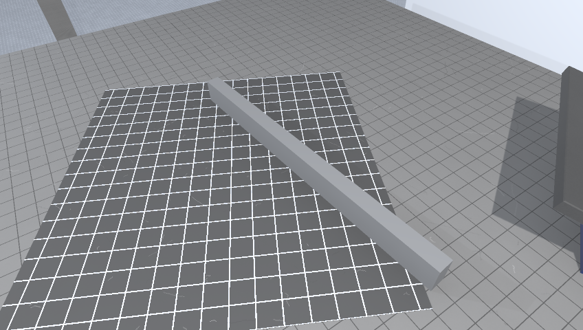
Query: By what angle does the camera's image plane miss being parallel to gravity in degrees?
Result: approx. 44 degrees
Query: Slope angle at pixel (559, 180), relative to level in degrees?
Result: approx. 75 degrees
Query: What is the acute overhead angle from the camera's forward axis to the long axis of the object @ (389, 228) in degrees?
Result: approx. 37 degrees
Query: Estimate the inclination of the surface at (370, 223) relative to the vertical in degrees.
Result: approx. 0 degrees
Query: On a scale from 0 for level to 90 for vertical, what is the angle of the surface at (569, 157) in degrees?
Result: approx. 13 degrees
